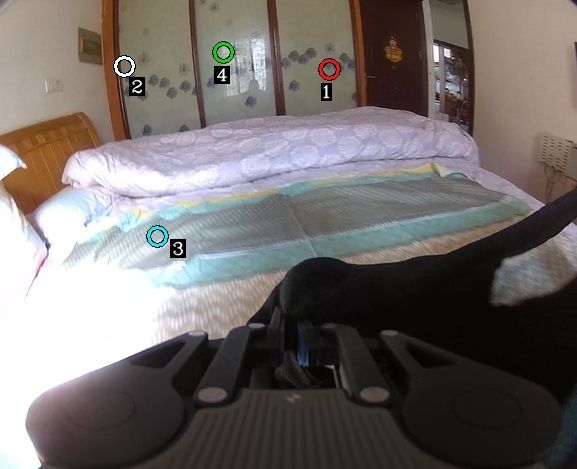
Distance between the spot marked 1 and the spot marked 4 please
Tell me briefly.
Straight line: 2.7 ft.
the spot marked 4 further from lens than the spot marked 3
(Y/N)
Y
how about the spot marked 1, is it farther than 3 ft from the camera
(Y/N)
Y
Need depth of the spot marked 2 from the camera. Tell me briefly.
It's roughly 5.1 ft from the lens.
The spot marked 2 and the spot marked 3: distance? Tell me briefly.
Looks like 6.2 ft.
